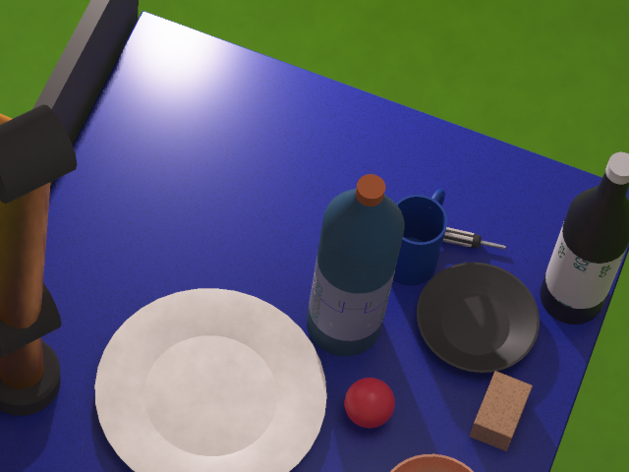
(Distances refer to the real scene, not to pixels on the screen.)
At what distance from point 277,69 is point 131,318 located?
397 millimetres

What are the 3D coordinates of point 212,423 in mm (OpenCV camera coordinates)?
(-115, 211, 2516)

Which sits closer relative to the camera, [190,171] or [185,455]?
[185,455]

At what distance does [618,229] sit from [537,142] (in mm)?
1340

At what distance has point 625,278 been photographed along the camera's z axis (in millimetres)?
3660

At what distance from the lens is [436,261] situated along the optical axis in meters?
2.610

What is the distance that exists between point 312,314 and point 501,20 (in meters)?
1.466

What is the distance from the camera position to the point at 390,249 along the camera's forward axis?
7.802 feet

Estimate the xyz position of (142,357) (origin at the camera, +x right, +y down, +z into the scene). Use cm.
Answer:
(-19.5, 13.8, 254.4)

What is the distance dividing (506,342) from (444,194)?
0.615 ft

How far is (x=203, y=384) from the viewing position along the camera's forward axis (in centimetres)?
253.8

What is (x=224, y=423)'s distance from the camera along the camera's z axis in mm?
2517

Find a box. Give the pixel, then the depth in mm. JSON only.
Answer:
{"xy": [500, 411], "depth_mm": 2514}

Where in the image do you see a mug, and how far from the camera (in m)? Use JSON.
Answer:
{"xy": [421, 237], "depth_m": 2.648}

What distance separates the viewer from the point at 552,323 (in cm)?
261.8

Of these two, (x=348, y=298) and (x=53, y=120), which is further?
(x=348, y=298)

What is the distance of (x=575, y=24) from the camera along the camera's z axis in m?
3.903

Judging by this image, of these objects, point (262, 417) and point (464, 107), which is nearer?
point (262, 417)

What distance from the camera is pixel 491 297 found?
2623mm
